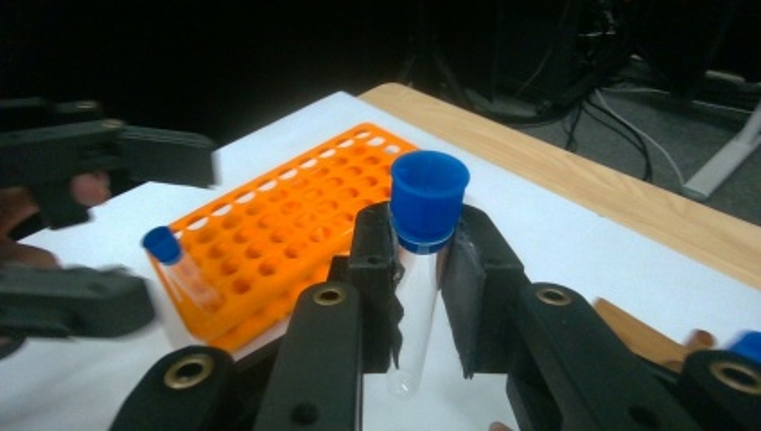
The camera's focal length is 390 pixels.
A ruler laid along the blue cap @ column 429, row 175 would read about two centimetres.
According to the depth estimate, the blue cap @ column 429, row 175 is seven centimetres from the camera.
